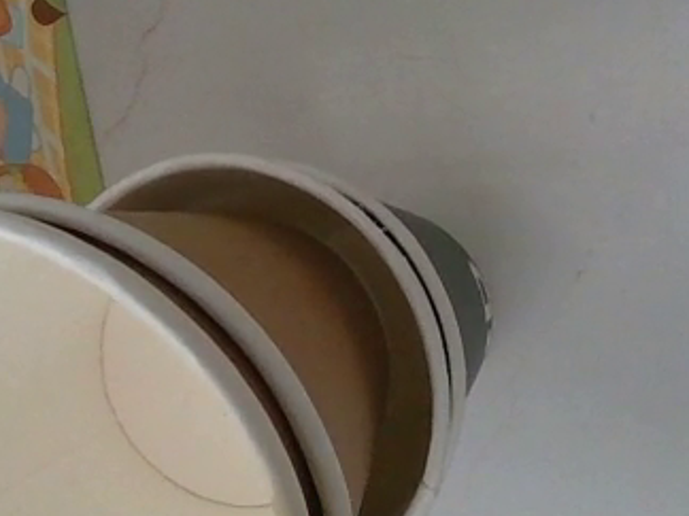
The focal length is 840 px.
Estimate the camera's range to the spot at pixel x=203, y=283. It's roughly 9 cm from the lens.
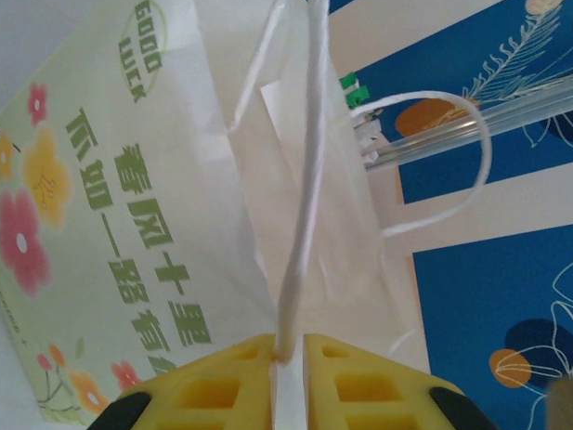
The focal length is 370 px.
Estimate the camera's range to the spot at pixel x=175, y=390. It's roughly 6 cm from the lens.
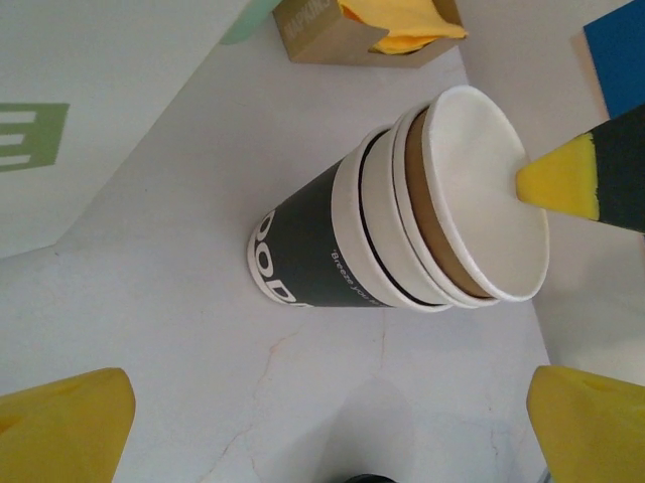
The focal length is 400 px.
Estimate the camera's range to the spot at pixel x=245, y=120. It's roughly 27 cm from the lens.
